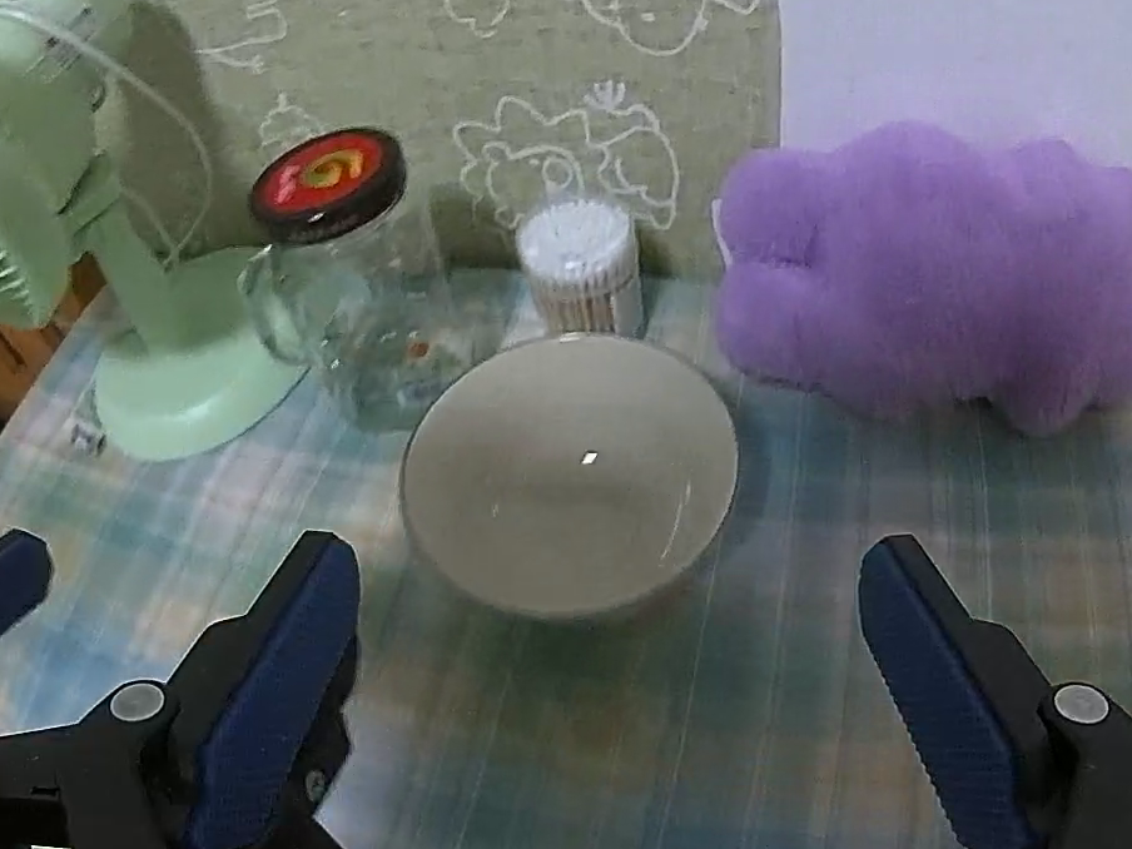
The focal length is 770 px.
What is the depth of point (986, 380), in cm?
32.3
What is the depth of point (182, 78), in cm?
41.4
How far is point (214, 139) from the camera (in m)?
0.447
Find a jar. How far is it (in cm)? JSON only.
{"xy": [346, 282], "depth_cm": 31.6}
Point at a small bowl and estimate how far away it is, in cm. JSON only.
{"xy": [567, 480], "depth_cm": 32.7}
